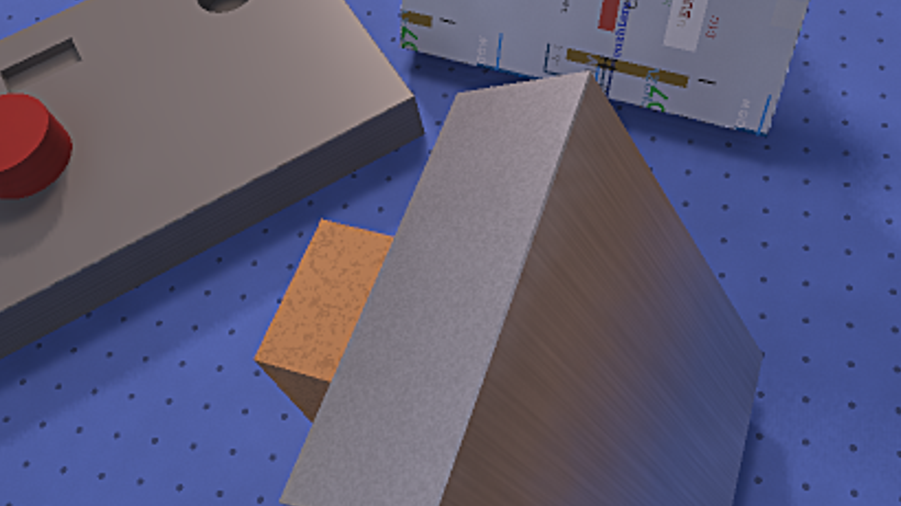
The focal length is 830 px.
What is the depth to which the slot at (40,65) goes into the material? 0.5 centimetres
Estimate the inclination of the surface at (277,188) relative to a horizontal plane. 90°
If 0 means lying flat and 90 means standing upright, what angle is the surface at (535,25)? 58°
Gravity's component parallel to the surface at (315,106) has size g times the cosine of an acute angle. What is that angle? 90°
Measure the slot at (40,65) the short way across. 1.6 centimetres
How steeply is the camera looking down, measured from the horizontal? 59°
